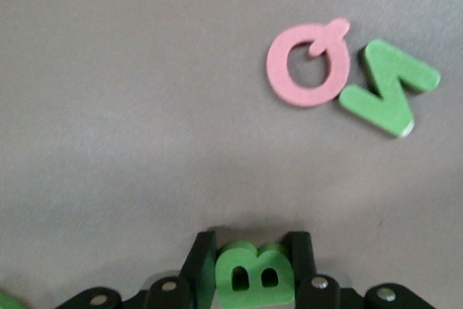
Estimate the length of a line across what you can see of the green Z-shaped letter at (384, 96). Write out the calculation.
True size ≈ 3.0 cm
Endpoints: (371, 122), (407, 55)
Size in the image = √((407 − 371)² + (122 − 55)²) = 76 px
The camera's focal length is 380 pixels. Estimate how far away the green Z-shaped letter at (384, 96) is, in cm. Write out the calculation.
Depth = focal length × true size ÷ size in the image = 380 × 3.0 ÷ 76 = 15.0 cm
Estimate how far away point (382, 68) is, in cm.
15.0
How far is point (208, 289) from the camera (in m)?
0.14
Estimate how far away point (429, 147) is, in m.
0.16
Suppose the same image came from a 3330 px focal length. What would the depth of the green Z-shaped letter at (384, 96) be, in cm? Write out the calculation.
Depth = focal length × true size ÷ size in the image = 3330 × 3.0 ÷ 76 = 131.4 cm
